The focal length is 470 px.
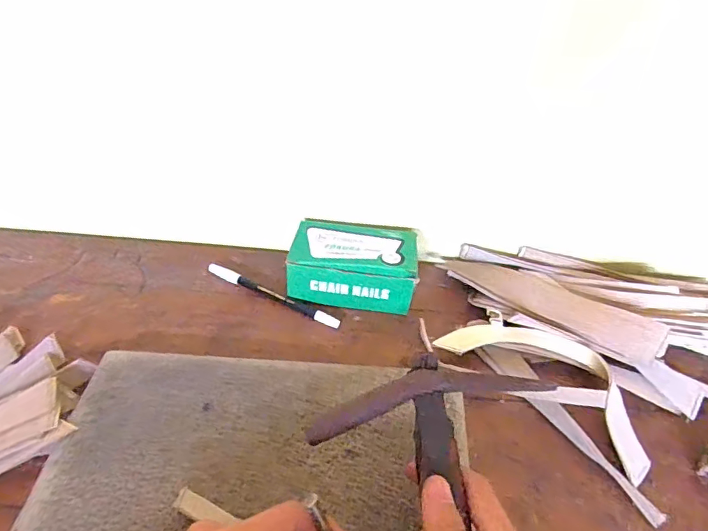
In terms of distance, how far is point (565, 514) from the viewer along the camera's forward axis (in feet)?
1.11

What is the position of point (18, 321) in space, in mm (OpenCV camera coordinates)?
(-310, 52, 438)

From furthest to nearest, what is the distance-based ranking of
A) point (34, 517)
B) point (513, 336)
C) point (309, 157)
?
point (309, 157) → point (513, 336) → point (34, 517)

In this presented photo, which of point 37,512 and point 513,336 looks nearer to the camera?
point 37,512

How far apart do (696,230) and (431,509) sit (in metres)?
0.60

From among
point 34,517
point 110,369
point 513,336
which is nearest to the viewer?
point 34,517

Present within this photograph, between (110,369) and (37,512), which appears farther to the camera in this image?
(110,369)

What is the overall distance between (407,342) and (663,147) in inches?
19.51

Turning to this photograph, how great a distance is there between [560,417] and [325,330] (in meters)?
0.21

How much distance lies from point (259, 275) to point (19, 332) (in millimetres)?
214

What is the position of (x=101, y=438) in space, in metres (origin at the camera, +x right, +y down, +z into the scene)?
(-0.182, 0.124, 0.340)

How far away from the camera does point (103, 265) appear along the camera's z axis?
0.49m

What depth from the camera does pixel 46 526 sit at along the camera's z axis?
0.30 meters

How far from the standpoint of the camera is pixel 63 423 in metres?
0.34

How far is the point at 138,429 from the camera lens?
349 millimetres

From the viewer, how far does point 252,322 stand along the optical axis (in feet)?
1.46

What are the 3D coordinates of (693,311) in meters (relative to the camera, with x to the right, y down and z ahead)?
(0.316, 0.042, 0.440)

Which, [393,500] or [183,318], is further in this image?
[183,318]

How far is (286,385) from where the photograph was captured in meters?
0.38

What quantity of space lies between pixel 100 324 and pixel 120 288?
0.141 feet

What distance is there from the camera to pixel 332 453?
34.3cm

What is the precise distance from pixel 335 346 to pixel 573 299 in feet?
0.75

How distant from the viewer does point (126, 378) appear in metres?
0.38
